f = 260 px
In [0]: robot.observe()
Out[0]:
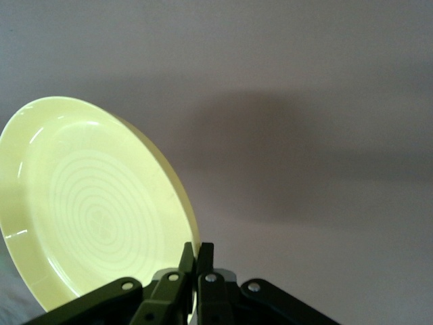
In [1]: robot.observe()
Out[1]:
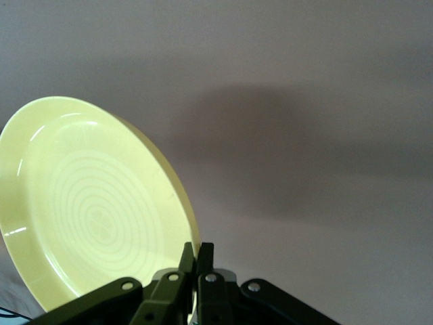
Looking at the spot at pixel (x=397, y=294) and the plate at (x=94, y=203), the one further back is the spot at pixel (x=397, y=294).
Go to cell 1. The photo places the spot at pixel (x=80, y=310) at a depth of 3.8in.
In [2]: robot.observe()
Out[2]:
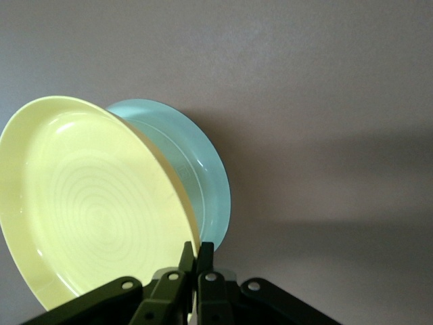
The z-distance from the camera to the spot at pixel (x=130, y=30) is 9.0in.
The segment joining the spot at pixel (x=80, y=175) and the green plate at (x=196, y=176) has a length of 3.4in.
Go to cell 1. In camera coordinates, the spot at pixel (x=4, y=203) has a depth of 8.4in.
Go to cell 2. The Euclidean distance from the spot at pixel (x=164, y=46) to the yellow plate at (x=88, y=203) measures 5.6in.
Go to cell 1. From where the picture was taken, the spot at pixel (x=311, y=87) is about 11.6in away.
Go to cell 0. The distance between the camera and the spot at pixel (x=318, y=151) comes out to 13.4in.
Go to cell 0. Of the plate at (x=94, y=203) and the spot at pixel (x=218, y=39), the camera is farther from the spot at pixel (x=218, y=39).
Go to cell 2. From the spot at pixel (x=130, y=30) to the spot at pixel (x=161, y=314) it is 9.0in.
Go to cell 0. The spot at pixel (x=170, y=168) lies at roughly 6.0in from the camera.
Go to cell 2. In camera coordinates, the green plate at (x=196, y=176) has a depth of 8.6in.
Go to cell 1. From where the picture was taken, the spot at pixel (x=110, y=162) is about 6.9in away.
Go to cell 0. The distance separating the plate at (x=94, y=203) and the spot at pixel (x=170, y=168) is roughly 3.3in.
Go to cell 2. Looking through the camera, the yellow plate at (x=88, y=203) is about 7.7in away.
